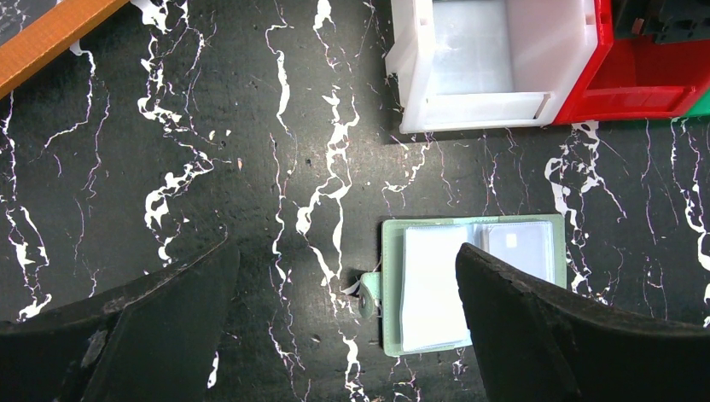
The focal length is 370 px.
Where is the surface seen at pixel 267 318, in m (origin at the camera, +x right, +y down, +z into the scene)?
(-0.066, 0.088, 0.274)

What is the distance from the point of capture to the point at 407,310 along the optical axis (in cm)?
27.2

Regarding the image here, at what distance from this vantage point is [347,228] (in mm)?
286

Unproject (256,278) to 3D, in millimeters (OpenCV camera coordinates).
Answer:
(-73, 58, 274)

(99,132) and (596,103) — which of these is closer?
(99,132)

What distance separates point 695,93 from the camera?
0.287 metres

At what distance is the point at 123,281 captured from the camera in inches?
10.15

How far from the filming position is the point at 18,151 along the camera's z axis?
24.8cm

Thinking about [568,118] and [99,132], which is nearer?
[99,132]

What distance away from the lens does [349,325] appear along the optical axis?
285 mm

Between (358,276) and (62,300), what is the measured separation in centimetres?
21.0

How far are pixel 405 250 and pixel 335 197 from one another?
2.61 inches

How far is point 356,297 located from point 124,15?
26.8 cm

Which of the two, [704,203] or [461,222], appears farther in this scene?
[704,203]

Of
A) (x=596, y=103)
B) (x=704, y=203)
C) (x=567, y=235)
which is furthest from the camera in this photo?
(x=704, y=203)

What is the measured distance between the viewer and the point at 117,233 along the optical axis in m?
0.258

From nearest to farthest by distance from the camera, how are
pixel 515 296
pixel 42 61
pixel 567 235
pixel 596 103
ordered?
pixel 515 296
pixel 42 61
pixel 596 103
pixel 567 235

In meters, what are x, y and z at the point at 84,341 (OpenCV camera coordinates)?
(-0.048, 0.025, 0.064)

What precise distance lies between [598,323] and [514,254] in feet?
0.801

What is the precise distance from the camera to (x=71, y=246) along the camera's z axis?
253 millimetres

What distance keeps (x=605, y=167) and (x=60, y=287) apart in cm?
44.3

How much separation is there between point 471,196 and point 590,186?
0.372 ft

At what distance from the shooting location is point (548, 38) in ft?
0.875
